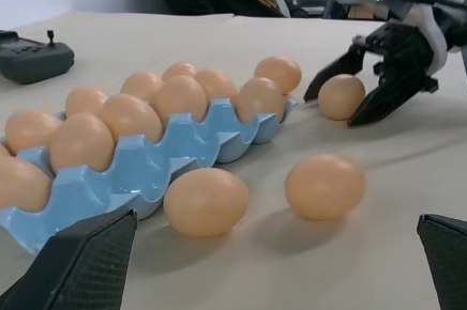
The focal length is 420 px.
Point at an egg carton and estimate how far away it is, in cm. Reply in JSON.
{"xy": [136, 160], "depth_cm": 26.5}
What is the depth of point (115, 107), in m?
0.287
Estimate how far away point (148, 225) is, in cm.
25.8
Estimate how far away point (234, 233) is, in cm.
24.8
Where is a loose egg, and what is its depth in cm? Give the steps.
Location: (340, 98)
Edges: (326, 117), (353, 76)
Size in pixels = sqrt((353 - 326)^2 + (117 - 76)^2) = 49 px
Actual size ≈ 4.3 cm
Depth = focal length * actual size / size in pixels = 420 * 4.3 / 49 = 36.9 cm
